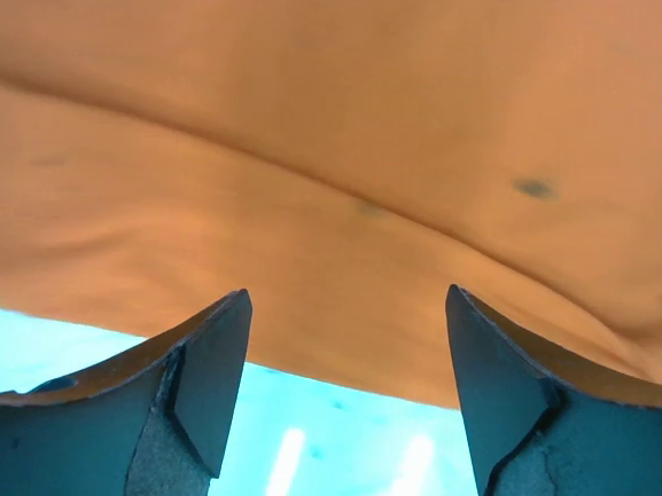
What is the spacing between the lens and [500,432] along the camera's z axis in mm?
94

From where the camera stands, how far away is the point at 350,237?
0.761ft

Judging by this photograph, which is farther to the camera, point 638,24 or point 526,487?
point 638,24

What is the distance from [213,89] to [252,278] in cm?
9.2

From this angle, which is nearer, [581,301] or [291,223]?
[291,223]

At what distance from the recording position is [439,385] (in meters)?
0.277

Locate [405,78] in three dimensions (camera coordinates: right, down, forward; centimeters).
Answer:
(3.5, -8.0, 21.0)

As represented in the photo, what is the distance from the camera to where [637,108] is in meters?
0.238

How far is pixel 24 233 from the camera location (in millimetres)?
204

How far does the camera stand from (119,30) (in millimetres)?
184

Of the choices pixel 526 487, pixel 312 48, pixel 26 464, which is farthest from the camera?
pixel 312 48

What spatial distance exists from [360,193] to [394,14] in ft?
0.274

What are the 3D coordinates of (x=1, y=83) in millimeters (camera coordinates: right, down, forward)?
(-131, -66, 183)

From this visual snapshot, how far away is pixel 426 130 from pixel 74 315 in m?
0.194

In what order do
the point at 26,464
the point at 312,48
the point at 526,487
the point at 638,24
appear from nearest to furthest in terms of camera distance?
1. the point at 26,464
2. the point at 526,487
3. the point at 312,48
4. the point at 638,24

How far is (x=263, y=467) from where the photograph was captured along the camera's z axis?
274 millimetres

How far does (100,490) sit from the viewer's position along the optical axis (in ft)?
0.218

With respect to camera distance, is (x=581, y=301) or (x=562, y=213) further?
(x=581, y=301)

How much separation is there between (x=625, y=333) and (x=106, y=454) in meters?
0.326

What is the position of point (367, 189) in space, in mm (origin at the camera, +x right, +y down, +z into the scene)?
(19, -29, 225)

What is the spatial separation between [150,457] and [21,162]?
170 millimetres

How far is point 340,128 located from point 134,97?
0.296ft

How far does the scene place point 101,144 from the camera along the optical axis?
197 millimetres
